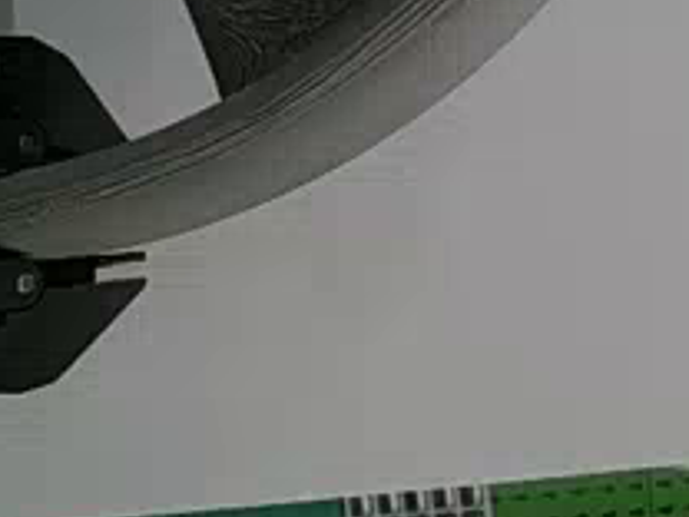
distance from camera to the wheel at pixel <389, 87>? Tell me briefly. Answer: 10.0 centimetres.
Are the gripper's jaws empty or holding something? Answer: Holding something, a grey curved rim.
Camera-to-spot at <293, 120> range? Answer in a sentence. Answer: Its depth is about 10.1 centimetres.
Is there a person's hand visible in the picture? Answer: No, none is visible.
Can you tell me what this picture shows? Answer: A black gripper at the left holds the rim of a large grey curved object, like a wheel, above a plain pale surface, with a strip of green and a black-and-white pattern along the bottom edge.
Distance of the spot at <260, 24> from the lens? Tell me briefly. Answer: Roughly 12.4 centimetres from the viewpoint.
